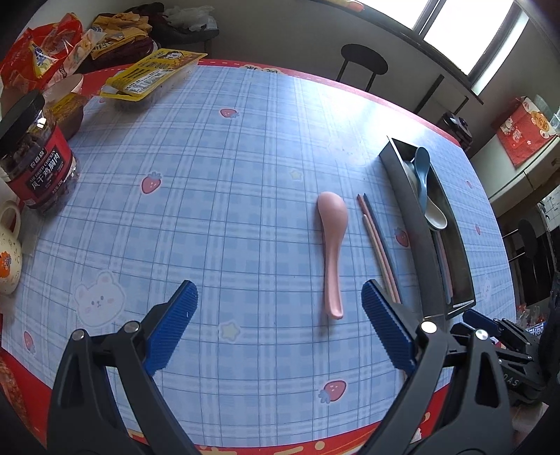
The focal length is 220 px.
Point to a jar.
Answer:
(39, 158)

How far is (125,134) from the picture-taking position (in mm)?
231

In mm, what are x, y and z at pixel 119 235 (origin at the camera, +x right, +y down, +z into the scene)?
(-165, 11, 177)

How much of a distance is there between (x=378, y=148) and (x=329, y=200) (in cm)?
19.3

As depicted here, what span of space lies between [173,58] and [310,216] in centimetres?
38.1

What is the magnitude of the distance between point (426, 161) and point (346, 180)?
16.9cm

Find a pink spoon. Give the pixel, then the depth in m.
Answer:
[333, 245], 0.215 m

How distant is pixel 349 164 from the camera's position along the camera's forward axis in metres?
0.298

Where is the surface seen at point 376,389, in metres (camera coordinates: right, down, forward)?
(0.104, 0.178, 0.166)

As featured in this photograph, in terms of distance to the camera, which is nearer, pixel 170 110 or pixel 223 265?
pixel 223 265

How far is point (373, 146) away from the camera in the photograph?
1.110 ft

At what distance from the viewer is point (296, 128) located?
30.6cm

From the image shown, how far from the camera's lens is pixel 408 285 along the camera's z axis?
0.758 feet

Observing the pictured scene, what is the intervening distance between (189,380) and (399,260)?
0.886 feet

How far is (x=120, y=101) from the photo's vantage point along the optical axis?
0.740 feet

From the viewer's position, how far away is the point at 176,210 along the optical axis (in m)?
0.206

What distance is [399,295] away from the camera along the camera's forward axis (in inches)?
8.54

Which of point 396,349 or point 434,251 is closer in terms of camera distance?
point 396,349

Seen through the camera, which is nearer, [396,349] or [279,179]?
[396,349]
